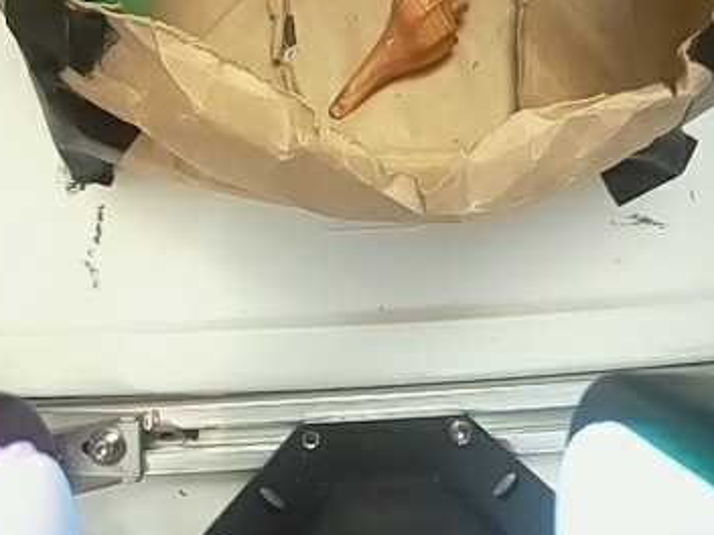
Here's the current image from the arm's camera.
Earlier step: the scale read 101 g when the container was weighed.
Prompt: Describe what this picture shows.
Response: An orange-brown spiral shell lies in a crumpled brown paper container held with black tape on a white surface, with a metal rail and black hardware in the foreground.

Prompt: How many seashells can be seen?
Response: There is one seashell in view.

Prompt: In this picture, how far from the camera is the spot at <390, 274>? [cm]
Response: ~29.0 cm.

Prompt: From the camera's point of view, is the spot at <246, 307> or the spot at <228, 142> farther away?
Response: The spot at <246, 307>.

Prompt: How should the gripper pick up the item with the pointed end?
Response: Grip it gently around its body rather than by the narrow tip, since it could chip or snap.

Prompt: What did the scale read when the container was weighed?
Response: 101 g

